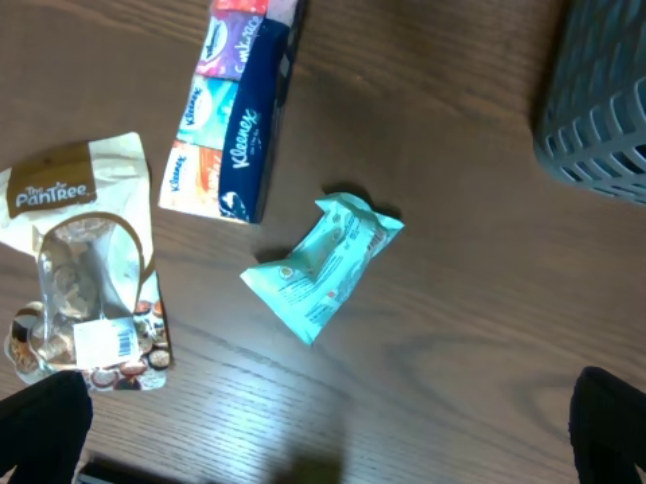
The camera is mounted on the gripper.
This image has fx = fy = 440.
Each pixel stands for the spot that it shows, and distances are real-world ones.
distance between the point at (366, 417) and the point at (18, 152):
398 millimeters
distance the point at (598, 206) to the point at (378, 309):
210 millimeters
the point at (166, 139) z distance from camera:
386 millimeters
